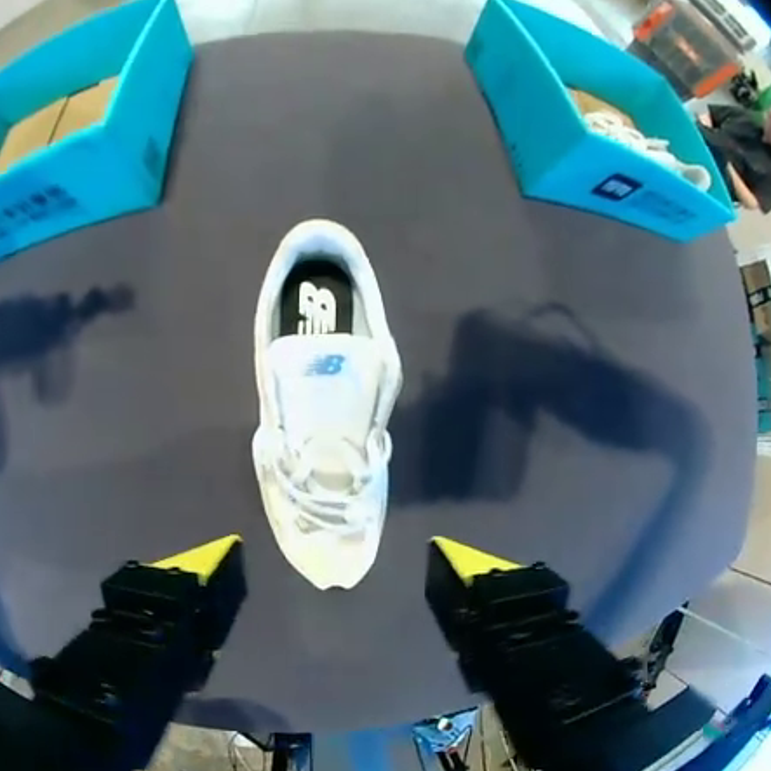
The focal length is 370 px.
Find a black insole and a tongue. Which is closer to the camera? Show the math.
Black insole: pixel (319, 296), depth ≈ 25.3 cm
Tongue: pixel (326, 378), depth ≈ 22.3 cm
Compare the depths: 22.3 < 25.3
Closer: tongue
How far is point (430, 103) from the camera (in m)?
0.333
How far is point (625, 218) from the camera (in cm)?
33.6
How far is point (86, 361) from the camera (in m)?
0.313
